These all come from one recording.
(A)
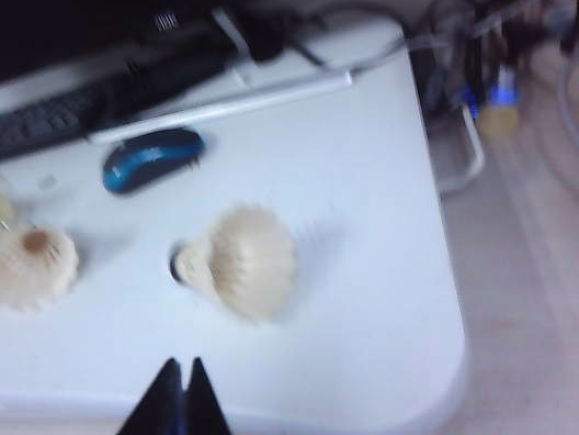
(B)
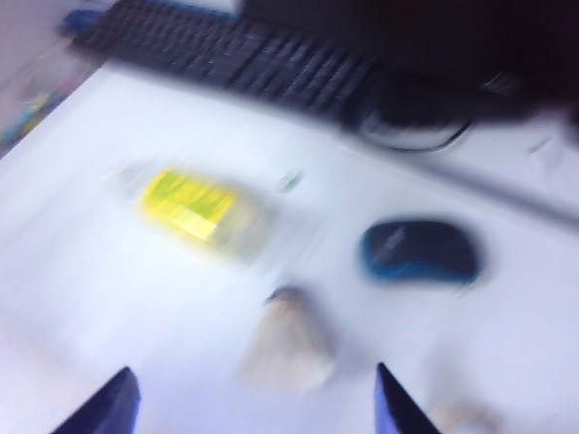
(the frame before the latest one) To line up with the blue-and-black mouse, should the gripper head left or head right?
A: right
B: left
B
